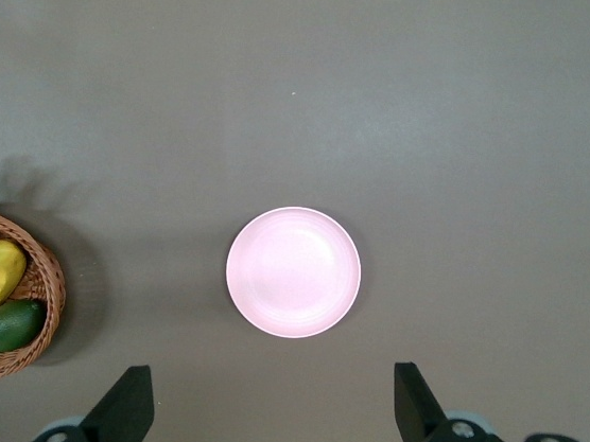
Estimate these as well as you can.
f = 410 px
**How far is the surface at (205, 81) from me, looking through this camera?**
59.6 centimetres

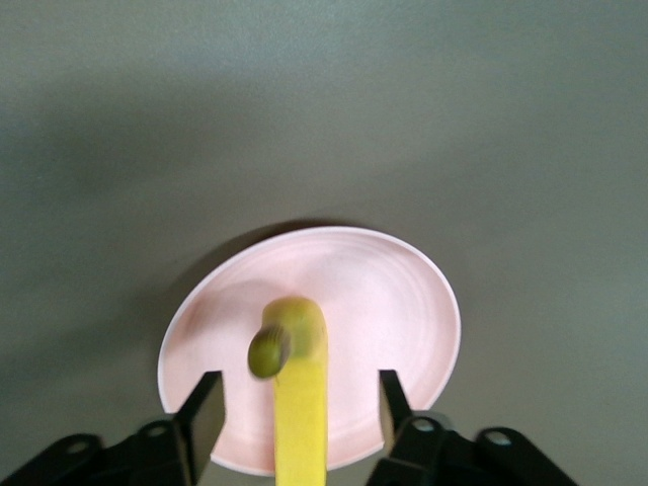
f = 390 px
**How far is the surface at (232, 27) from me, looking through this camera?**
18.5 centimetres

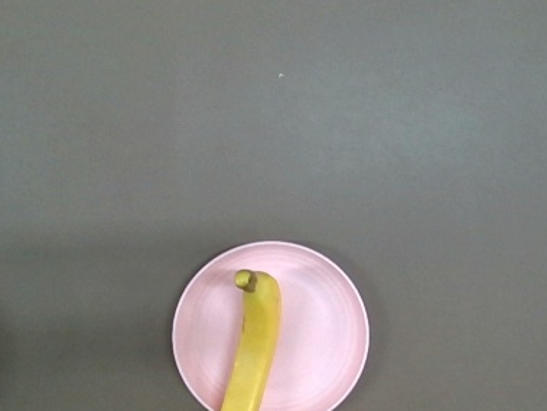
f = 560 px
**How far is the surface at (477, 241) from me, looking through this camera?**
56.3 centimetres

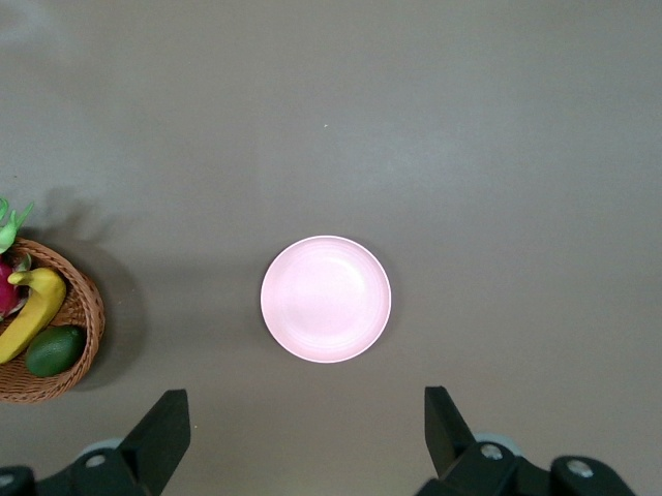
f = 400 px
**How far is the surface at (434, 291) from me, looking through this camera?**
62.0 centimetres

